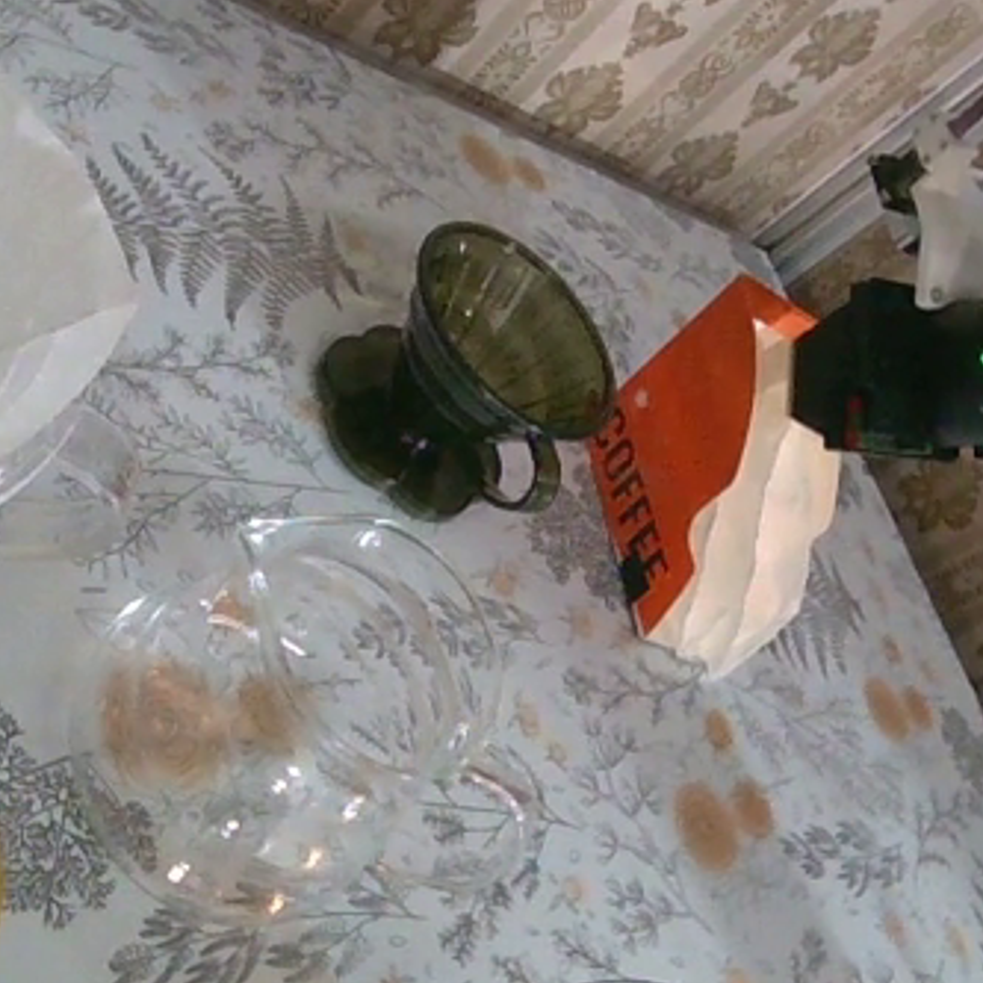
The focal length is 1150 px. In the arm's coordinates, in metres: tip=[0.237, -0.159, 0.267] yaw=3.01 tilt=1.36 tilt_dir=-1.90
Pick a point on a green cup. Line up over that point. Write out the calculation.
Green cup: at (408, 385)
Spot straight below the gripper: below the image
Offset right in the image ≈ 0.105 m
Offset up in the image ≈ 0.299 m
Image right, in the arm's axes = (cos(yaw), sin(yaw)) = (cos(3.01), sin(3.01)) = (-0.991, 0.131)
Image up, in the arm's axes = (-sin(yaw), cos(yaw)) = (-0.131, -0.991)
Move = offset right × image right + offset up × image up = 0.105 × (-0.991, 0.131) + 0.299 × (-0.131, -0.991) = (-0.143, -0.283) m
Target = tip + move = (0.237, -0.159) + (-0.143, -0.283) = (0.094, -0.442) m
Distance to move = √((-0.143)² + (-0.283)²) = 0.317 m
Lined up before the move (within 0.02 m)? 0.317 ≥ 0.02, so no
